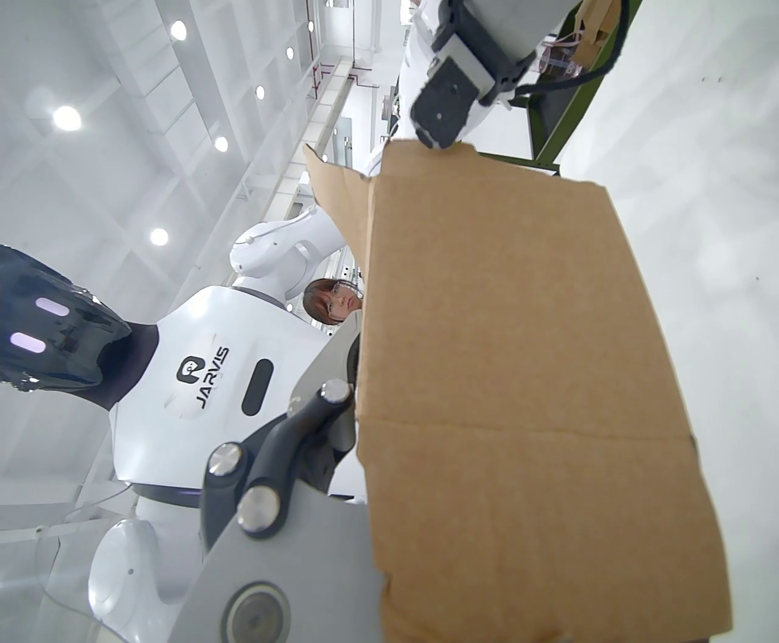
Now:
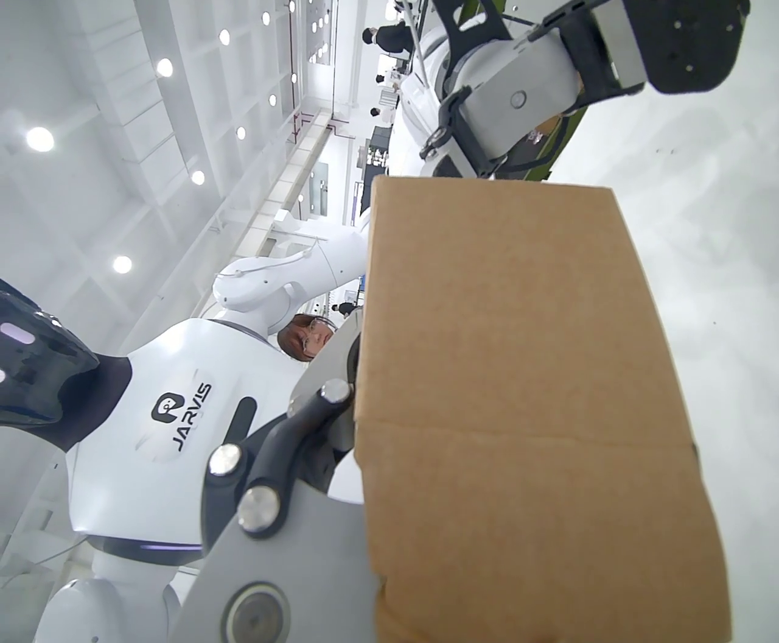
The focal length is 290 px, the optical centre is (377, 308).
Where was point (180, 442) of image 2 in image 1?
[203, 400]
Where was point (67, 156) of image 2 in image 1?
[95, 133]
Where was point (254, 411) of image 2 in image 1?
[271, 372]
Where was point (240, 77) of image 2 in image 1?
[254, 32]
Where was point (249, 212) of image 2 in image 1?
[274, 177]
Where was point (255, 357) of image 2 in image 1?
[271, 321]
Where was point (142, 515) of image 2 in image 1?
[174, 465]
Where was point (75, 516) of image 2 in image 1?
[119, 466]
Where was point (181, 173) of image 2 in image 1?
[205, 140]
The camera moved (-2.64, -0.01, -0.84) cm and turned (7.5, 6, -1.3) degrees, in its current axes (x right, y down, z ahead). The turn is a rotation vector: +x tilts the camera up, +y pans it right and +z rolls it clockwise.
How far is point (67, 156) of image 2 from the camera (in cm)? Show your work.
Match in image 1: (95, 133)
Lens distortion: too large to triangulate
Estimated depth ≈ 303.9 cm
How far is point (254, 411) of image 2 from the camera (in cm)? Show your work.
Match in image 1: (271, 372)
Lens distortion: small
Without the rotation = (271, 372) rotated by (-7.5, -6, 1.3) degrees = (228, 414)
Parallax in x = 228 - 254 = -26 px
Pixels from centre = 228 - 377 = -149 px
Depth = (focal length × move right - pixels from centre × move ahead) / parallax = (290 × (-2.64) - (-149) × (-0.84)) / (-26) = (-765.6 - 125.16) / (-26) = -890.76 / (-26) = 34.3 cm
